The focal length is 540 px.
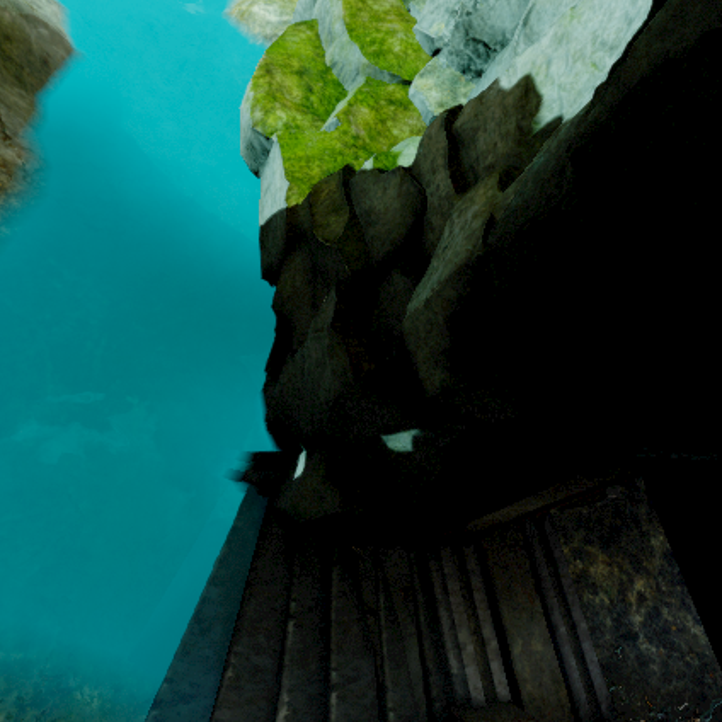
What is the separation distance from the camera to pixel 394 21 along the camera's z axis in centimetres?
946

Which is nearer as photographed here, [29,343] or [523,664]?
[523,664]

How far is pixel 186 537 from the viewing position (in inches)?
324

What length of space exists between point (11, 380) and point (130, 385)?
1683mm

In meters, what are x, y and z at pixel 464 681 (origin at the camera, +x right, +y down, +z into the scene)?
(1.14, 3.53, 6.42)

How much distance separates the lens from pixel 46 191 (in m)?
9.52

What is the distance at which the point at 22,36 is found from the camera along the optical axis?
9893mm

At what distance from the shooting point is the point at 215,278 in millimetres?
10397

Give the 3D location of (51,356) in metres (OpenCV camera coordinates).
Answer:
(-4.92, -0.11, 8.57)

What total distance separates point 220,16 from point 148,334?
9438 millimetres

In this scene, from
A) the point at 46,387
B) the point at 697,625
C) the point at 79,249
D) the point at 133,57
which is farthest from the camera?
the point at 133,57

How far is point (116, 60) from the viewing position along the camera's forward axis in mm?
11991

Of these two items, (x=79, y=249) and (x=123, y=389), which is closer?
(x=123, y=389)

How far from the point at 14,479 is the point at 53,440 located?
2.30 feet

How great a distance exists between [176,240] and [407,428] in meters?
6.79

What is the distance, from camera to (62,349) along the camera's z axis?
8.67m

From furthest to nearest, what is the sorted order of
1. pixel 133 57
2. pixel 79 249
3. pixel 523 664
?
pixel 133 57, pixel 79 249, pixel 523 664

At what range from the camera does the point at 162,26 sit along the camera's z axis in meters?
13.0

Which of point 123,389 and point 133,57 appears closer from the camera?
point 123,389

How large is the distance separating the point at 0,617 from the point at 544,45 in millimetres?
8727

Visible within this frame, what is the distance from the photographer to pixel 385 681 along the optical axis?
22.0ft

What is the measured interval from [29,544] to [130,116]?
29.0 feet

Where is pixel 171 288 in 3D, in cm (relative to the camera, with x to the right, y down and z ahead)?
(-354, -139, 998)
